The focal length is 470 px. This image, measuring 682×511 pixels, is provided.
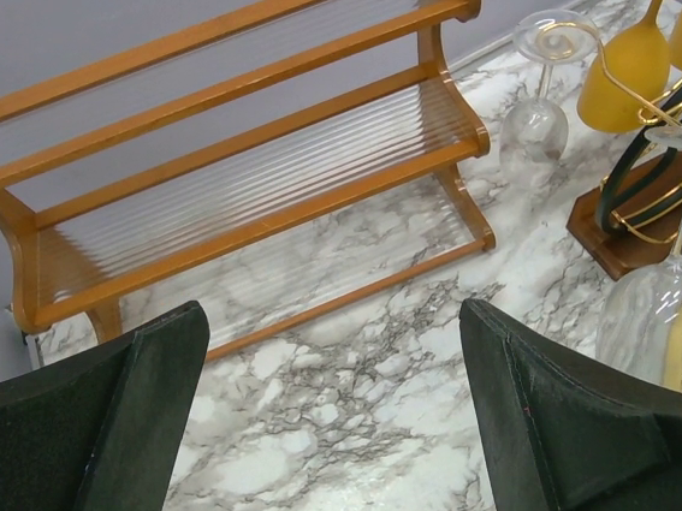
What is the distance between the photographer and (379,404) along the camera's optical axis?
0.52m

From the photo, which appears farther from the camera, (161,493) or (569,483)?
(161,493)

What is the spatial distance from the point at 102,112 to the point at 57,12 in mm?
136

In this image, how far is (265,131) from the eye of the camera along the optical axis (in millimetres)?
534

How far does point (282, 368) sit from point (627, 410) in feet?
1.72

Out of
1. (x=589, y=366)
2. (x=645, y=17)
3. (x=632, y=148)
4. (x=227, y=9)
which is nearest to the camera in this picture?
(x=589, y=366)

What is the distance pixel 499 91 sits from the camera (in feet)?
2.35

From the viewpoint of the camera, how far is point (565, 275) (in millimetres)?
556

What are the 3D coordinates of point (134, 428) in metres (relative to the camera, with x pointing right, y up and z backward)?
(-0.044, -0.036, -0.100)

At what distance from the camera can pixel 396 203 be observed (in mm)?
648

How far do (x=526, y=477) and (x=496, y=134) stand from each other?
65.2 cm

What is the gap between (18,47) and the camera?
1.545 ft

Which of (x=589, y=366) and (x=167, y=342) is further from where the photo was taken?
(x=167, y=342)

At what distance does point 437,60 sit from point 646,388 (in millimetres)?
480

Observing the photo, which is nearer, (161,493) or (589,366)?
(589,366)

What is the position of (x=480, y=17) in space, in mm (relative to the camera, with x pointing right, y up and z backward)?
(221, 378, -733)

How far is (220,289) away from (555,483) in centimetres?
58.3

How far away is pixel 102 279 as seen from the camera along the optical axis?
1.603 ft

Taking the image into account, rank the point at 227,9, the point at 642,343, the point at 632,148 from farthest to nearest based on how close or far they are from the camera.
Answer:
the point at 227,9, the point at 632,148, the point at 642,343

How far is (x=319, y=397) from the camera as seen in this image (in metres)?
0.54

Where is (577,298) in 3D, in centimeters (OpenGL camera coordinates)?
(27.7, -5.1, -54.0)

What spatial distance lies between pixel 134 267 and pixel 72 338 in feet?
0.73

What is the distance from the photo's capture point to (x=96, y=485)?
8.6cm
